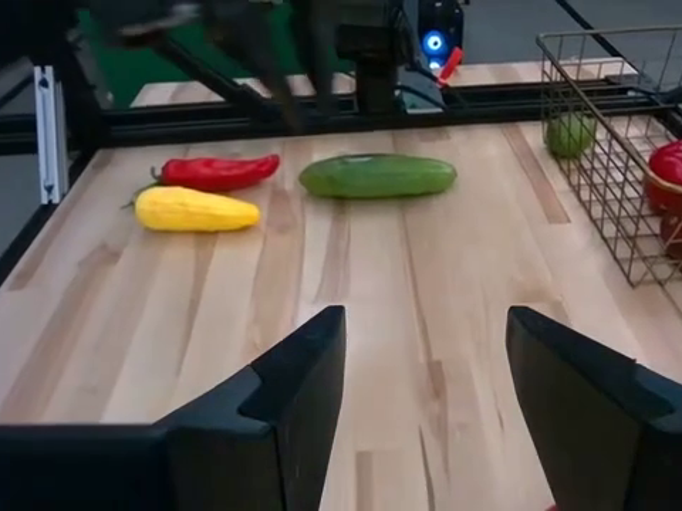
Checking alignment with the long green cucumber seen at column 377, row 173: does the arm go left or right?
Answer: left
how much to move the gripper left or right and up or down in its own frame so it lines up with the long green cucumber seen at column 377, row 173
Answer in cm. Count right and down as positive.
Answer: (-2.9, 3.6)
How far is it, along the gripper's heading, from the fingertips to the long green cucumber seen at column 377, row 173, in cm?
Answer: 37.4
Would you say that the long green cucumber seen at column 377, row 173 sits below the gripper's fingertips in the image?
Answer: no
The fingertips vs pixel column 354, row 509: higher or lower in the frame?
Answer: higher
